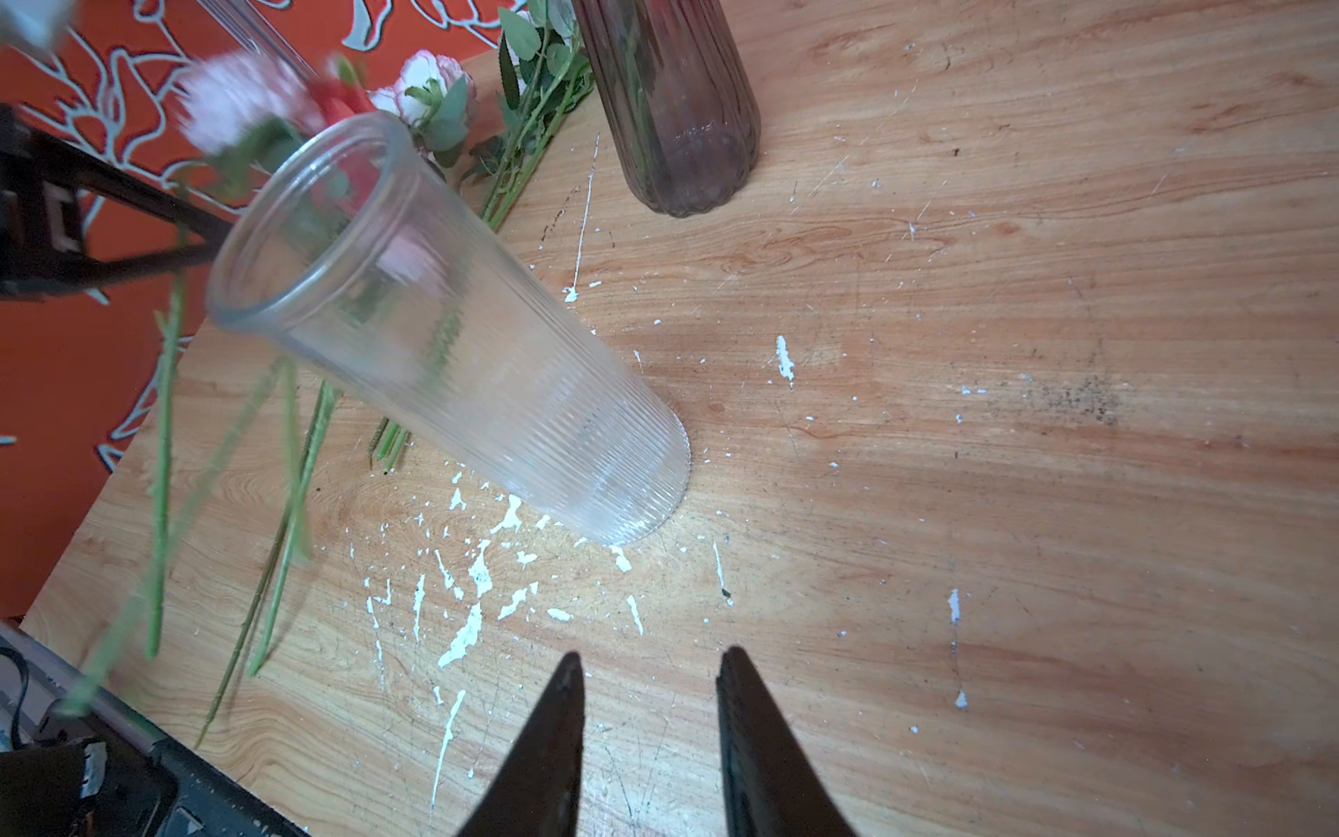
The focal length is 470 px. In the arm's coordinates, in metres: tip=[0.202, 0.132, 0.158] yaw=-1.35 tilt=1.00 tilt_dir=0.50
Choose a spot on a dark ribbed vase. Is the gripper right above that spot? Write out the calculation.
Dark ribbed vase: pixel (681, 109)
Where the gripper would land: (773, 664)
Error right in the picture ≈ -0.010 m
Error up in the picture ≈ 0.284 m
Picture right, in the arm's axes = (cos(yaw), sin(yaw)) = (cos(-1.35), sin(-1.35)) = (0.219, -0.976)
Picture up, in the arm's axes = (-sin(yaw), cos(yaw)) = (0.976, 0.219)
Move = error right × picture right + error up × picture up = -0.010 × (0.219, -0.976) + 0.284 × (0.976, 0.219) = (0.275, 0.072) m
Goal = tip + move = (0.202, 0.132) + (0.275, 0.072) = (0.477, 0.204) m
Distance to move = √(0.275² + 0.072²) = 0.284 m
Lined up (within 0.02 m)? 0.284 ≥ 0.02, so no
